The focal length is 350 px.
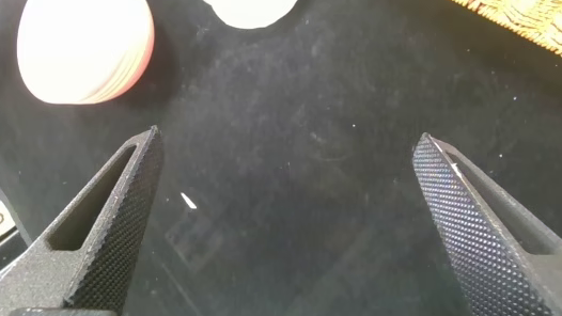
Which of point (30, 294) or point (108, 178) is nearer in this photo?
point (30, 294)

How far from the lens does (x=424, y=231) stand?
250 millimetres

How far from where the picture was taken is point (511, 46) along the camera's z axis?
0.244 meters

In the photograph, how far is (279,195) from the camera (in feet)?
0.961

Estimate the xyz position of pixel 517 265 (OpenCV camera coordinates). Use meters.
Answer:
(0.049, 0.022, 0.074)

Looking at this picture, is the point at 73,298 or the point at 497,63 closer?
the point at 73,298

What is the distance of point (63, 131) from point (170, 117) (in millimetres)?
159

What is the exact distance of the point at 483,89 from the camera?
248mm

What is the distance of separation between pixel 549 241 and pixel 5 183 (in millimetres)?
545

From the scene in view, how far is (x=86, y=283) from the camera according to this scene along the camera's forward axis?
0.072 meters

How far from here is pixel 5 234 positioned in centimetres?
45.7

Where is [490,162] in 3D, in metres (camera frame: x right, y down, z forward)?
(0.142, 0.003, 0.241)

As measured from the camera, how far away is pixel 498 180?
238mm

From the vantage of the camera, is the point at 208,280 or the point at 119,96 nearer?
the point at 208,280

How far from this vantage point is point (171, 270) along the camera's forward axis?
12.73 inches

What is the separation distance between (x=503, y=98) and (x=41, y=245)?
27.2 centimetres

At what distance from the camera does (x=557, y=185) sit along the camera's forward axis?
226 mm

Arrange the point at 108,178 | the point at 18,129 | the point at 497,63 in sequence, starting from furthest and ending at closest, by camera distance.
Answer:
the point at 18,129, the point at 497,63, the point at 108,178

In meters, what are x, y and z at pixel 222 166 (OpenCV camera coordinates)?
(-0.054, 0.007, 0.316)

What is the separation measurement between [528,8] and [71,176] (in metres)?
0.442

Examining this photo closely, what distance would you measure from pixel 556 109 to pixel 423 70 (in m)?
0.085

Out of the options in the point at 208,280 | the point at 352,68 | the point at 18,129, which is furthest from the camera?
the point at 18,129

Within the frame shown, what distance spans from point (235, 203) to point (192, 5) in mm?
208
